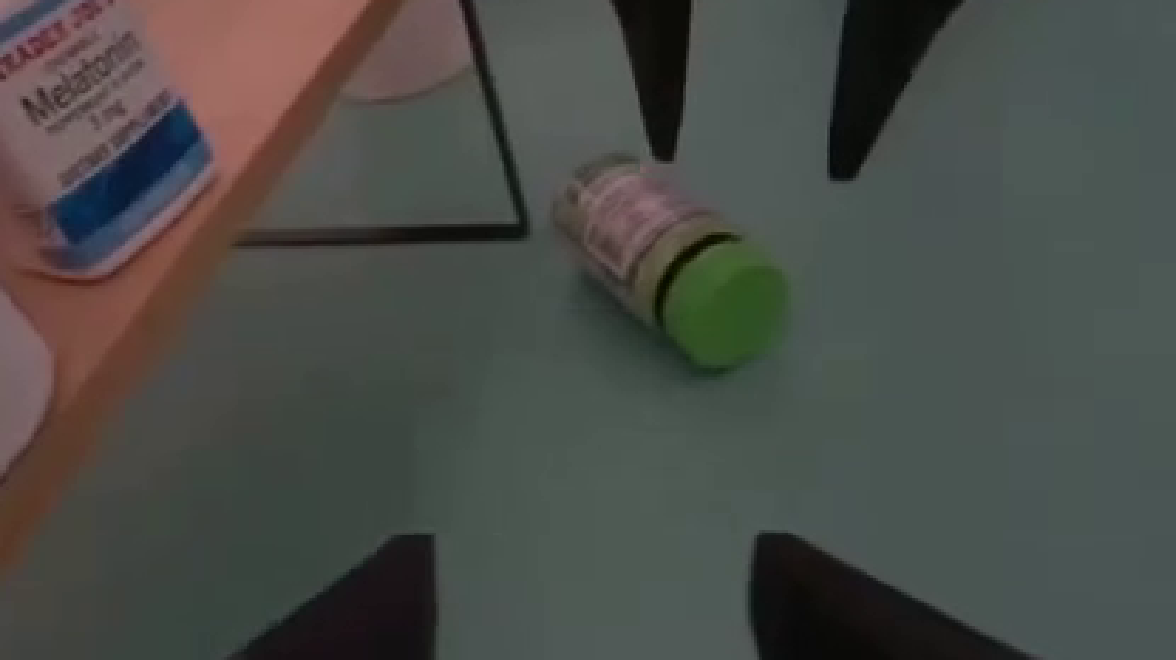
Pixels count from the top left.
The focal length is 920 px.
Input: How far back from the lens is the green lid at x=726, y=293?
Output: 32.9 centimetres.
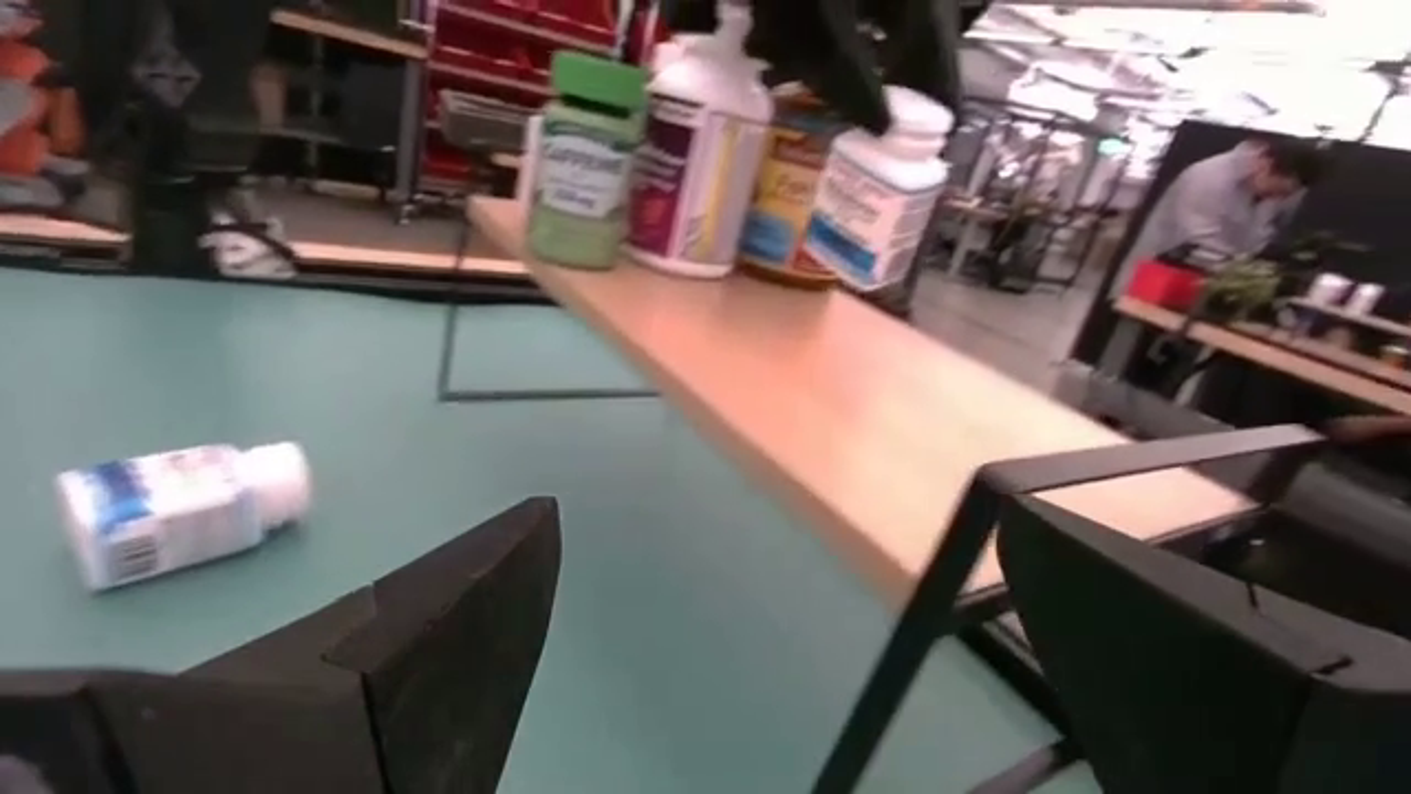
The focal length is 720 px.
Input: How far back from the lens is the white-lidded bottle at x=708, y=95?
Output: 33.8 centimetres.
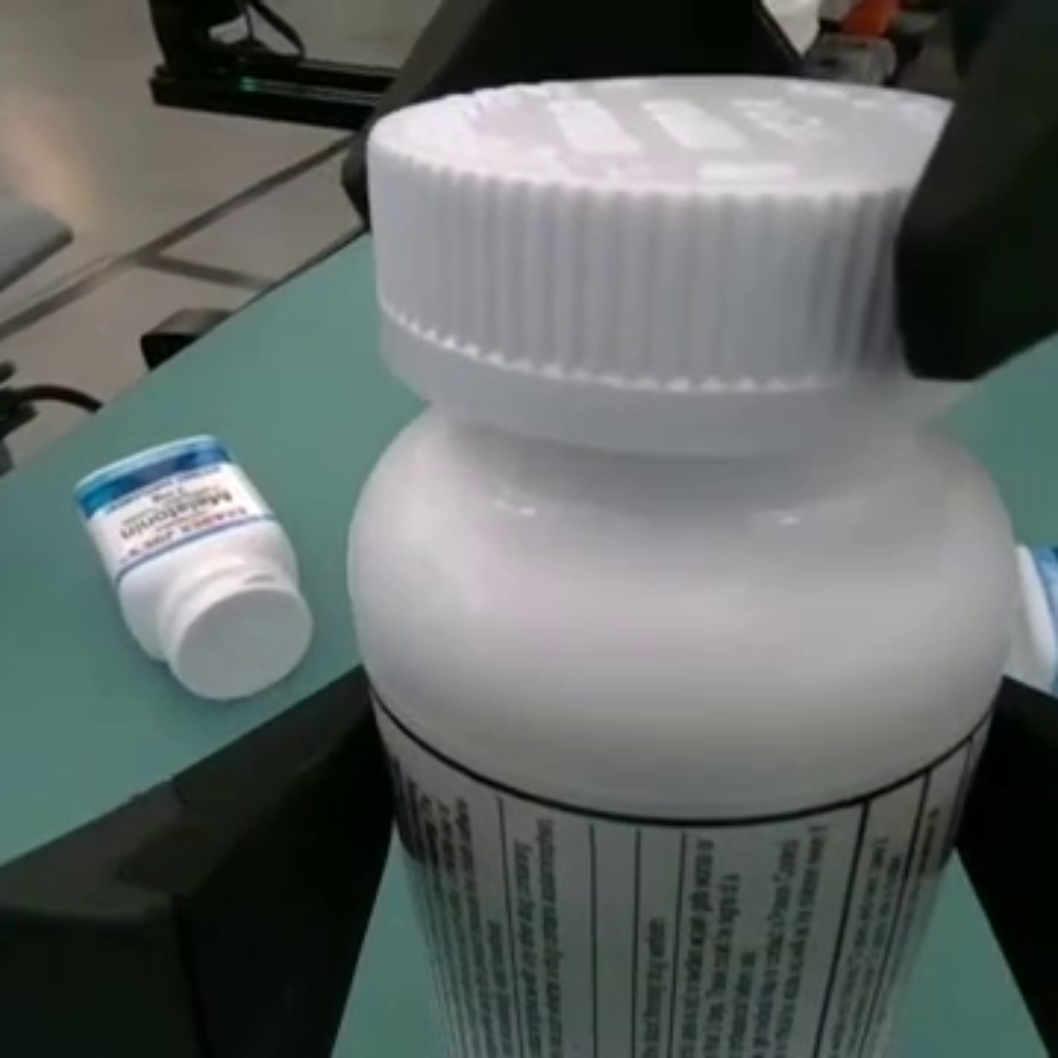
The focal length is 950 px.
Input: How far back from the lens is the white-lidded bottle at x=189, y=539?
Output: 26.9 centimetres.
